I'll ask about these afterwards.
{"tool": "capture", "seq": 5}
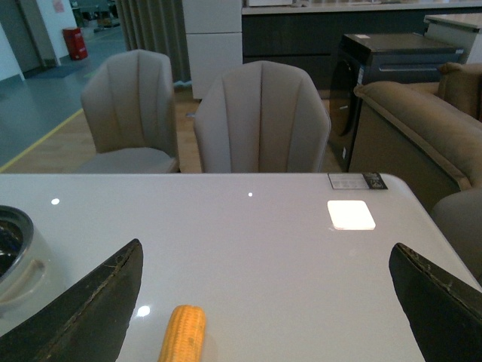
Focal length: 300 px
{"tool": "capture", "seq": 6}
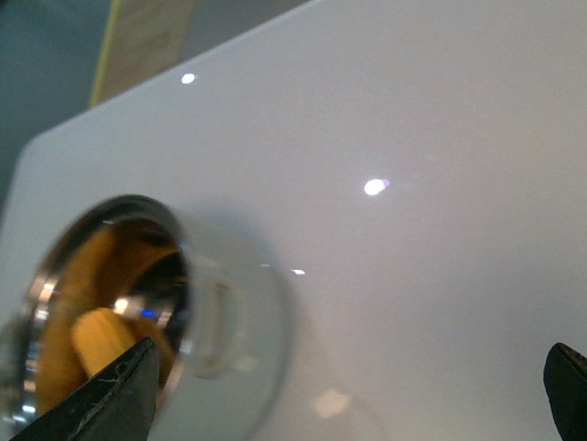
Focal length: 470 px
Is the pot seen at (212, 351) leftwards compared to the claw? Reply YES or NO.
YES

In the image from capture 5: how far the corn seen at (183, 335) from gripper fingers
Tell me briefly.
Around 0.330 m to the corn seen at (183, 335).

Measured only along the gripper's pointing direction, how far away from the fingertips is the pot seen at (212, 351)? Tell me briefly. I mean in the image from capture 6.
Around 0.184 m to go.

